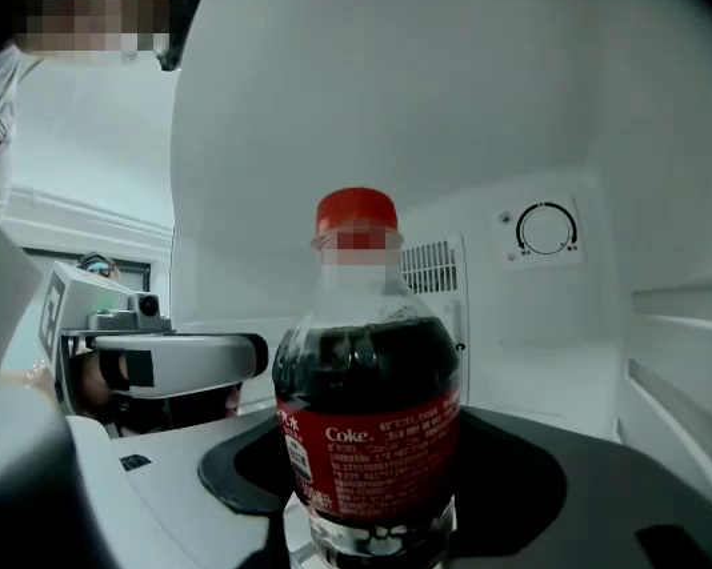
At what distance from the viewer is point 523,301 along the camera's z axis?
12.2cm

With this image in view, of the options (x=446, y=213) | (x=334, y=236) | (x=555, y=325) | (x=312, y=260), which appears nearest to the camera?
(x=334, y=236)

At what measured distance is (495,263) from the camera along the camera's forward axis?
0.14 m

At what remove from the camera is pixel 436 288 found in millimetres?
179

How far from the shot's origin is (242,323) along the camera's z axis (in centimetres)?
24.8

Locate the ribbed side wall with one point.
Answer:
(708,363)

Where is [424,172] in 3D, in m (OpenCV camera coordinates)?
(0.052, -0.089, 0.144)

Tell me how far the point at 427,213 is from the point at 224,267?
247mm

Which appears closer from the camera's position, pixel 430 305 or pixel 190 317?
pixel 430 305

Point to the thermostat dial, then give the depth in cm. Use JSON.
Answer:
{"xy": [547, 229], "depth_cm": 10.9}

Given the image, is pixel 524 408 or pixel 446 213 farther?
pixel 446 213

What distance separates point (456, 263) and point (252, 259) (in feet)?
0.81

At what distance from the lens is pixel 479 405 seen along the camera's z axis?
13.8cm

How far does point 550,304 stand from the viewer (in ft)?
0.35

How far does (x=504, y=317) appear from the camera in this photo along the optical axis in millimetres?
132

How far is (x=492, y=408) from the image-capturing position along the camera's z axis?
13.0 centimetres

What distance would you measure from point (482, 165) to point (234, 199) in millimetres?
221

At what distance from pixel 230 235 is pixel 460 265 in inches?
10.38

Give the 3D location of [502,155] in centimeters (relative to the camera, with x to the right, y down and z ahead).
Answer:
(9.6, -9.1, 10.6)
